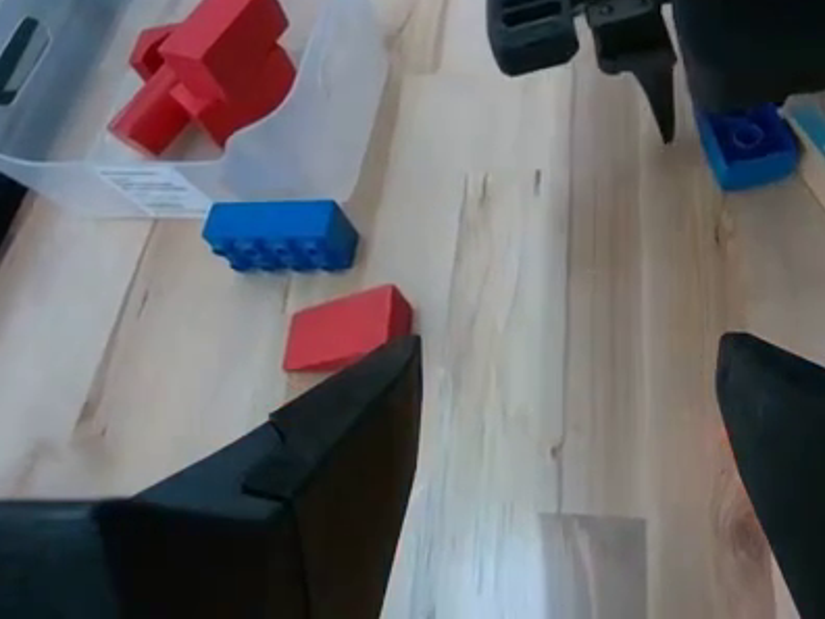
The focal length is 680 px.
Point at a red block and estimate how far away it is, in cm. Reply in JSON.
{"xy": [348, 326], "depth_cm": 29.6}
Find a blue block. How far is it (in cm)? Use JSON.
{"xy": [276, 236], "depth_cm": 30.9}
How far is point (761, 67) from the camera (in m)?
0.195
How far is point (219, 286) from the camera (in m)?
0.340
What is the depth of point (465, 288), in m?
0.314
